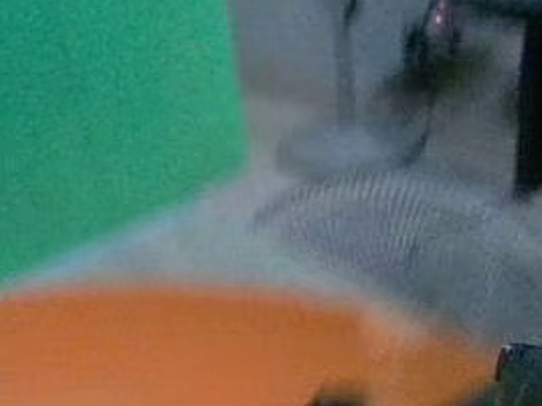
From the viewpoint of this photo, the spot at <160, 17> is 367 millimetres away.
The actual distance between the spot at <181, 79> and the spot at <87, 243> is close to 86 millimetres.
Of the pair the spot at <201, 146> and the spot at <1, 196>, the one farther out is the spot at <201, 146>.
The spot at <87, 243> is at a depth of 378 millimetres.
From the viewpoint of this photo, the spot at <138, 223> is 392 millimetres away.
